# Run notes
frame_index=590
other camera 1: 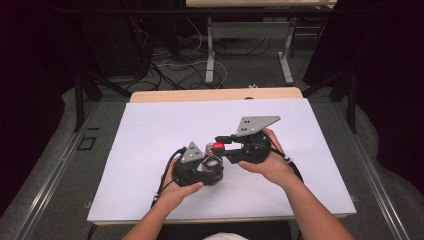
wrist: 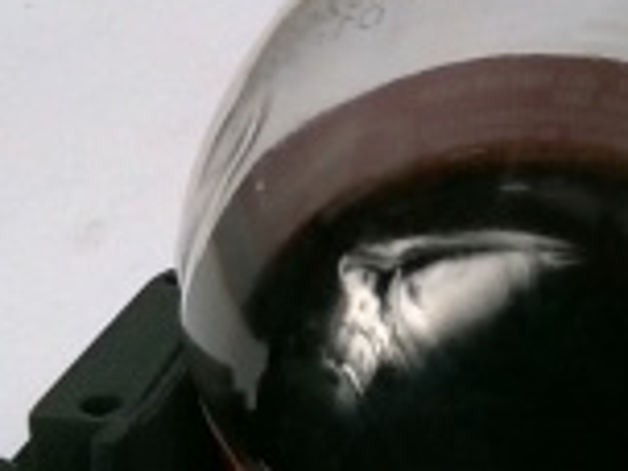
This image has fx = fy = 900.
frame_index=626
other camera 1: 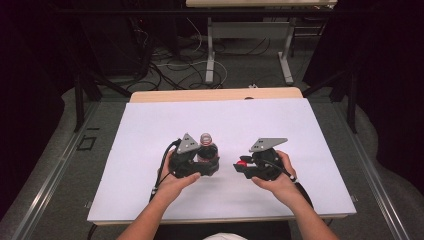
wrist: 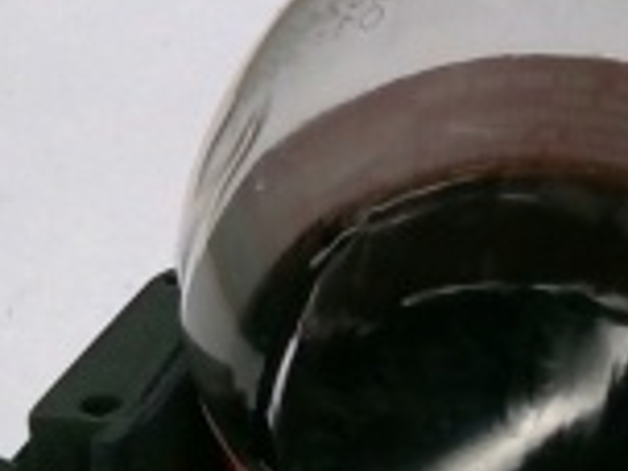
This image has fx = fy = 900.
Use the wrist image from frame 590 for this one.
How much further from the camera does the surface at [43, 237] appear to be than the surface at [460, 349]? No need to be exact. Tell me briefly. 8 inches.
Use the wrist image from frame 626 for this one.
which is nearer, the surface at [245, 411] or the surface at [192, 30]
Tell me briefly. The nearer one is the surface at [245, 411].
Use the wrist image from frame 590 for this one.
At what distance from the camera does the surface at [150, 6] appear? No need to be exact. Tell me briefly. Roughly 14 inches.
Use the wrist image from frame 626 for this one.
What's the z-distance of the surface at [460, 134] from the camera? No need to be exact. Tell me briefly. I'd say 3 inches.
